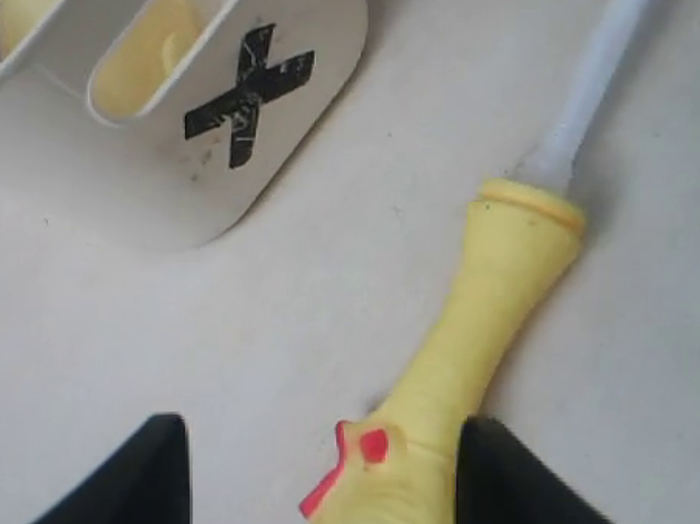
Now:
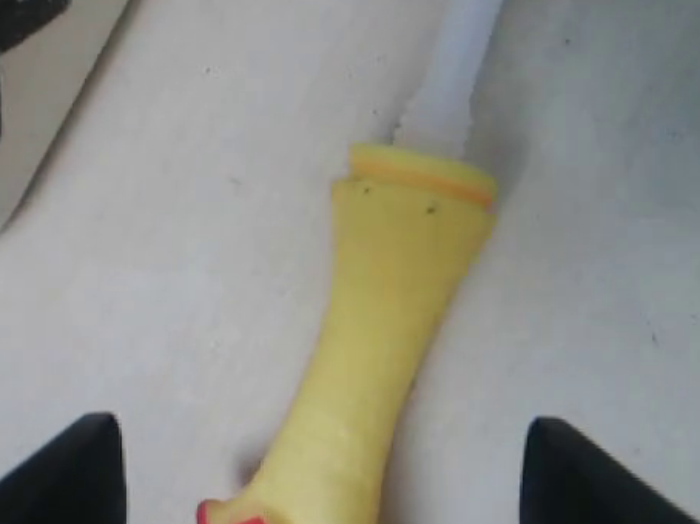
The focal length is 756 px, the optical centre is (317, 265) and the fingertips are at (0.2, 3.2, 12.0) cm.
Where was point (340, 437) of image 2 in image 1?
[446, 373]
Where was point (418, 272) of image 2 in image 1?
[518, 267]
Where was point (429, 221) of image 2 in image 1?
[529, 231]
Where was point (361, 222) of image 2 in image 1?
[481, 229]
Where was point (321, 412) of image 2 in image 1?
[436, 355]
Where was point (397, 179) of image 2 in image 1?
[510, 202]
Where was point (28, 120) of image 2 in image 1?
[267, 152]
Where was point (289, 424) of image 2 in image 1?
[411, 367]
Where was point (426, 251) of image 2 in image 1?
[525, 253]
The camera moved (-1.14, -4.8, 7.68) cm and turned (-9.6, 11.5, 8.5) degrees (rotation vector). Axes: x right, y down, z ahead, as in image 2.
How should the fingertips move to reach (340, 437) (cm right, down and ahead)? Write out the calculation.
Match in image 1: (446, 373)
Lens distortion: small
Corrected for the turn = (446, 373) rotated by (9.6, -11.5, -8.5) degrees = (298, 236)
Disparity in y = 236 - 437 = -201 px
Pixels from centre = 236 - 265 = -29 px
Depth = (focal length * move down - pixels from centre * move ahead) / disparity = (756 * (-4.8) - (-29) * 7.68) / (-201) = (-3628.8 - (-222.72)) / (-201) = -3406.08 / (-201) = 16.9 cm
Right of the camera = (x - centre x) * depth / focal length = (340 - 317) * 16.9 / 756 = 0.5 cm
Down from the camera = (y - centre y) * depth / focal length = (437 - 265) * 16.9 / 756 = 3.8 cm
Offset = (right, down, depth) - fingertips = (0.5, 3.8, 16.9) - (0.2, 3.2, 12.0) = (0.3, 0.6, 4.9) cm
Between the fingers? no
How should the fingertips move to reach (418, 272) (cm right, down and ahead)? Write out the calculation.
Match in image 1: (518, 267)
Lens distortion: small
Corrected for the turn = (518, 267) rotated by (9.6, -11.5, -8.5) degrees = (353, 123)
Disparity in y = 123 - 272 = -149 px
Pixels from centre = 123 - 265 = -142 px
Depth = (focal length * move down - pixels from centre * move ahead) / disparity = (756 * (-4.8) - (-142) * 7.68) / (-149) = (-3628.8 - (-1090.56)) / (-149) = -2538.24 / (-149) = 17.0 cm
Right of the camera = (x - centre x) * depth / focal length = (418 - 317) * 17.0 / 756 = 2.3 cm
Down from the camera = (y - centre y) * depth / focal length = (272 - 265) * 17.0 / 756 = 0.2 cm
Offset = (right, down, depth) - fingertips = (2.3, 0.2, 17.0) - (0.2, 3.2, 12.0) = (2.1, -3.0, 5.0) cm
Between the fingers? no
